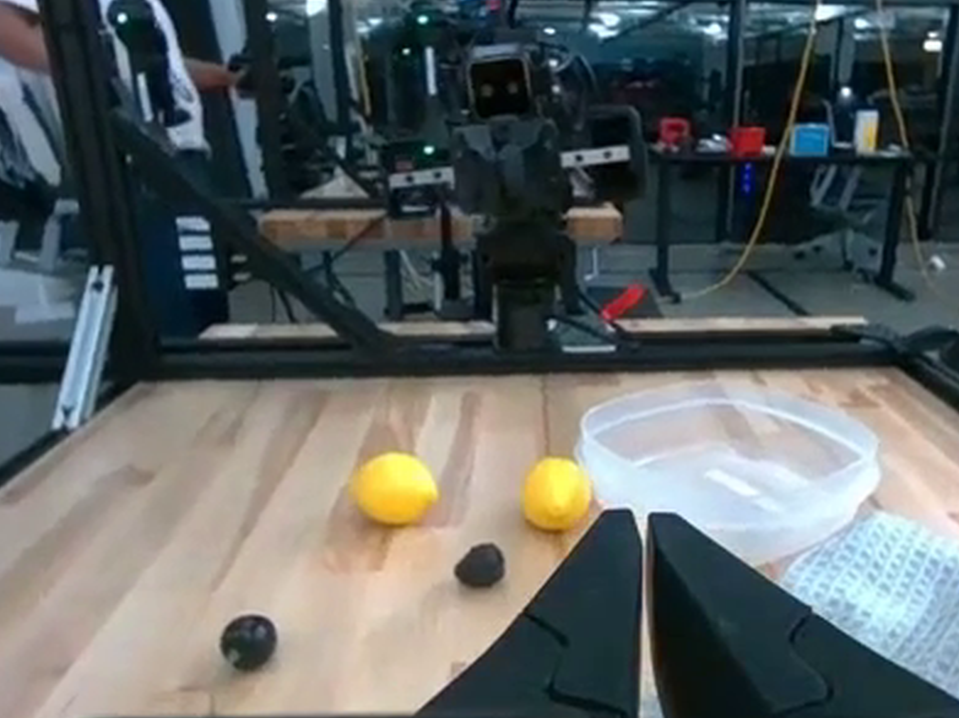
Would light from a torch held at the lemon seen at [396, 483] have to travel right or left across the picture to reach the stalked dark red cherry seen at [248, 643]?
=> left
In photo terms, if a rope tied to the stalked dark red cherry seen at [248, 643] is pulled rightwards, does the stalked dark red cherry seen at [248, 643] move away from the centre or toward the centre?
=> toward the centre
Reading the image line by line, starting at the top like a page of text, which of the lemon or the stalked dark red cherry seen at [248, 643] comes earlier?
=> the lemon
